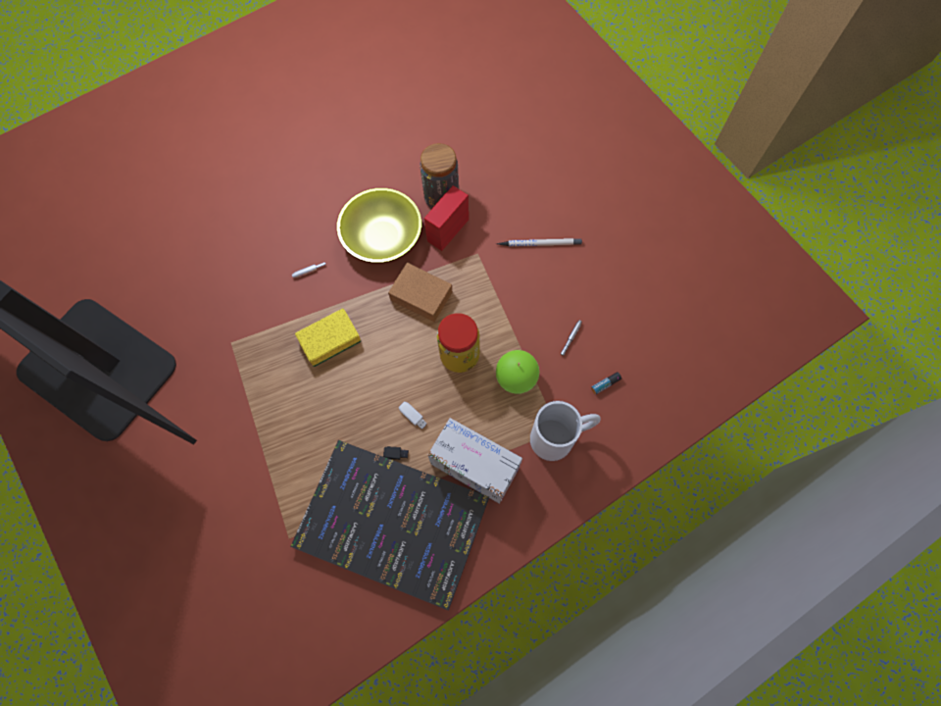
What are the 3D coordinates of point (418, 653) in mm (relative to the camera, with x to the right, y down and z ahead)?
(-122, 699, 1555)

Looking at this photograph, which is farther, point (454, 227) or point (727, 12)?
point (727, 12)

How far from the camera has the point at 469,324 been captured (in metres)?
1.002

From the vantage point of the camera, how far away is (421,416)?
41.50 inches

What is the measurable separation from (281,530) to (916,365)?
5.524 ft

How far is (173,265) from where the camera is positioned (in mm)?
1158

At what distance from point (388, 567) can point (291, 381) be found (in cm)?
33.5

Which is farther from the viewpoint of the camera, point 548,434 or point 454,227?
point 454,227

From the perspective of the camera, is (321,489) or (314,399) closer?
(321,489)

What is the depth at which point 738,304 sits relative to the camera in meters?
1.122

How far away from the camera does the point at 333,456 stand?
1024 mm

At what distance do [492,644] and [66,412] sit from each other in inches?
40.80

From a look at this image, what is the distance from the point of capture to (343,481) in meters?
1.010

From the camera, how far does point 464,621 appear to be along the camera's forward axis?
5.177ft

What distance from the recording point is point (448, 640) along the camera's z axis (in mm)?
1564

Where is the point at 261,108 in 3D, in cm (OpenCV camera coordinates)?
(-39.8, -46.5, 127.1)

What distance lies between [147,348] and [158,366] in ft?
0.125
